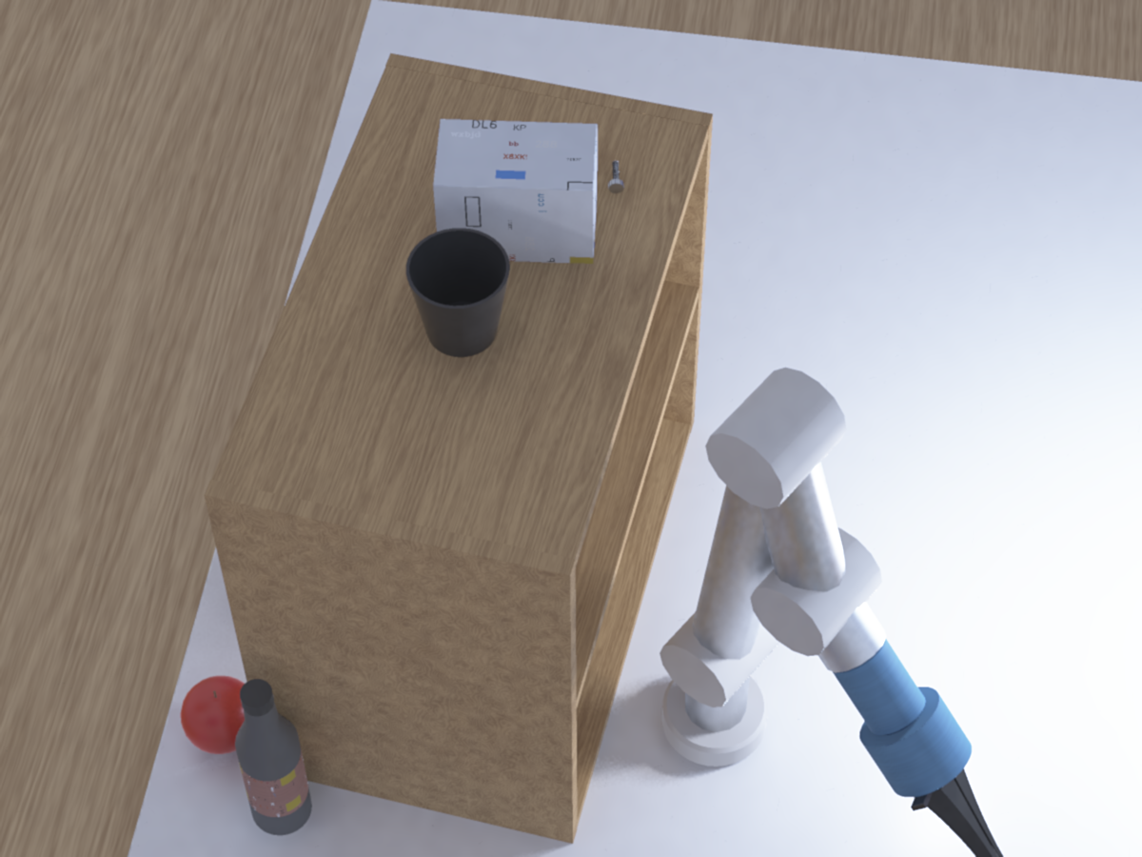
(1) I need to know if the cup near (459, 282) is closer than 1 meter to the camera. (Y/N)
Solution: N
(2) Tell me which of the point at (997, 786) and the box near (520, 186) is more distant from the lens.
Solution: the point at (997, 786)
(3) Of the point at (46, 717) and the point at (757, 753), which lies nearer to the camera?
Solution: the point at (757, 753)
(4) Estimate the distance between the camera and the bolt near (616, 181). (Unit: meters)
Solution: 2.21 meters
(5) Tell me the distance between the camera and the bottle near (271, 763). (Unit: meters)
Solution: 2.28 meters
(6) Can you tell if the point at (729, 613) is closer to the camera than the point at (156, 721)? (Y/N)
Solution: Y
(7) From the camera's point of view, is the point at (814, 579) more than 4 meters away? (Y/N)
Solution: N
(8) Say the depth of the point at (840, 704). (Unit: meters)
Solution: 2.48 meters
